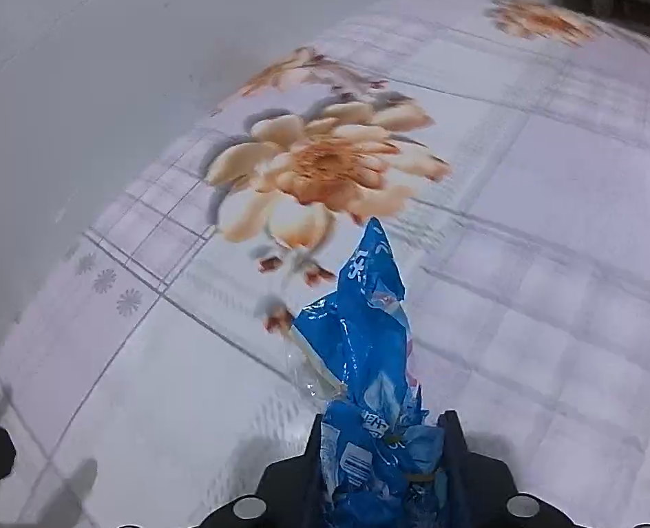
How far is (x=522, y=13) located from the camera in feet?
0.835

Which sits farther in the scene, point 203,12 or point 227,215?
point 203,12

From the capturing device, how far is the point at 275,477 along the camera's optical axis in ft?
0.268

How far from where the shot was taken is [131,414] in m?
0.124

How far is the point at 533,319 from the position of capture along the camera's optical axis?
0.107 metres

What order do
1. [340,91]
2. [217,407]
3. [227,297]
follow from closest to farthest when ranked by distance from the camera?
1. [217,407]
2. [227,297]
3. [340,91]

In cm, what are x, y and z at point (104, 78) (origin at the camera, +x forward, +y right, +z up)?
(23.3, -14.8, 12.6)

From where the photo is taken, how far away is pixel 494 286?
0.386 feet

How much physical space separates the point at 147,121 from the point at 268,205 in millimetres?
126

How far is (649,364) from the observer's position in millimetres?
87

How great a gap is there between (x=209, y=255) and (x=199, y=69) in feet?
0.648

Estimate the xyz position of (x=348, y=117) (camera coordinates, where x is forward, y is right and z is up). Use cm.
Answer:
(19.4, 0.9, 7.0)

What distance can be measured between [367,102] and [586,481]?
0.186 meters

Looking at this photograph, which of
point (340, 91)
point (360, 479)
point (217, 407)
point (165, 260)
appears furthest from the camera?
point (340, 91)

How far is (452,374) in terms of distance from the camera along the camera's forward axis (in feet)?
0.342

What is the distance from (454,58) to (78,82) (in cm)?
22.9

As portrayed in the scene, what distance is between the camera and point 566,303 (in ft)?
0.351

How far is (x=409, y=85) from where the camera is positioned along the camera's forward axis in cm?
20.2

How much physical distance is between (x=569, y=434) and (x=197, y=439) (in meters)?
0.102

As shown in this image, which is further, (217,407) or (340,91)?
(340,91)

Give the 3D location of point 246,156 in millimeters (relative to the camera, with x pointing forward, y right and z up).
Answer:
(192, -37, 50)

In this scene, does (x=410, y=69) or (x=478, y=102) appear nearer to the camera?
(x=478, y=102)

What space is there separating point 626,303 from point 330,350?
8.7cm
